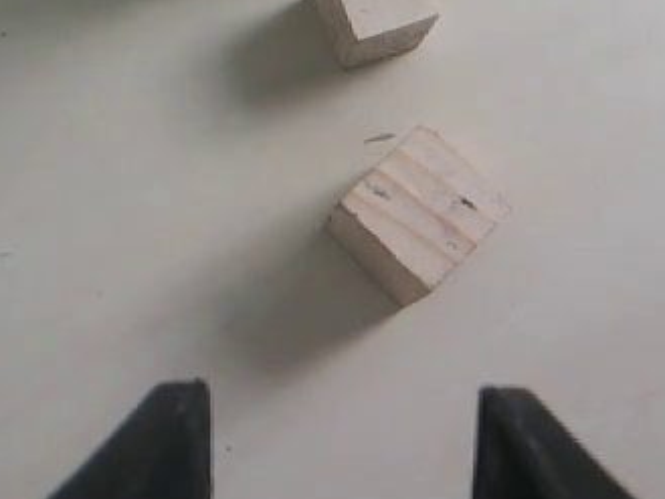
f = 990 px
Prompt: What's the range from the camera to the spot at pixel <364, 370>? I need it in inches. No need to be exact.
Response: That's 16 in.

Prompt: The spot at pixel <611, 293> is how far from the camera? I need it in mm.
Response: 439 mm from the camera.

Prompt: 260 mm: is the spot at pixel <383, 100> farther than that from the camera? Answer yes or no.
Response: Yes

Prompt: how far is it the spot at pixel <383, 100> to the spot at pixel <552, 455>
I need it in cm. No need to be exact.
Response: Roughly 35 cm in a straight line.

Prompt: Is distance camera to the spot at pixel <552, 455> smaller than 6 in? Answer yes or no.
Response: Yes

